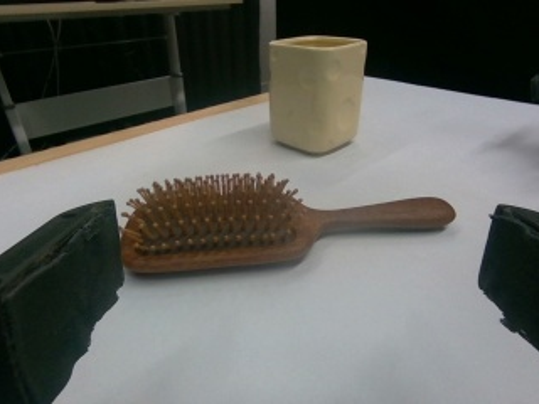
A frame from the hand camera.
In a camera coordinate system whose z axis points into the scene, would the hairbrush sit at a lower z than the cream square cup?
yes
Would the handle be right of centre in a horizontally flipped copy of this image?
no
Does the hairbrush fail to be farther from the camera than the cream square cup?
yes
Does moving the hairbrush a short way to the left in the image take it farther from the handle?
yes
In a left-right flipped copy of this picture, which side would the hairbrush be on relative to the cream square cup, left or right?
right
